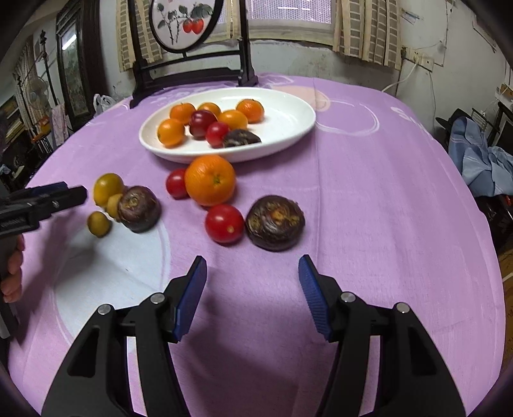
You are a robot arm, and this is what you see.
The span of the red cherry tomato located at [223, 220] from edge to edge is 3 cm.
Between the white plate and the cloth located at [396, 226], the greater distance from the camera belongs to the white plate.
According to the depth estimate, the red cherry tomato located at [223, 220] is 14 cm from the camera.
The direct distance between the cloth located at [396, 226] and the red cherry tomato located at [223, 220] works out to 15 cm.
